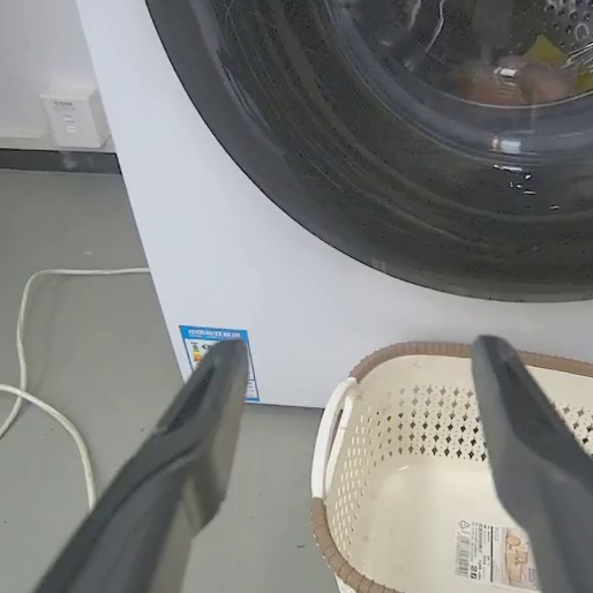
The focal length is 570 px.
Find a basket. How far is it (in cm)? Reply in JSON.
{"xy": [423, 545], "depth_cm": 53.7}
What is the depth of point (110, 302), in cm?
80.7
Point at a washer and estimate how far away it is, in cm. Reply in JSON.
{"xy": [587, 139], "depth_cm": 41.9}
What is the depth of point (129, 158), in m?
0.436
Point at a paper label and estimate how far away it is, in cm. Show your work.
Location: (495, 556)
Opposite edges: (493, 584), (502, 526)
Span in the image = sqrt((502 - 493)**2 + (584 - 526)**2) = 59 px
Actual span ~ 5.4 cm
Distance from the camera = focal length * actual span / span in the image = 570 * 5.4 / 59 = 52.2 cm
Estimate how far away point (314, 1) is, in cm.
35.7
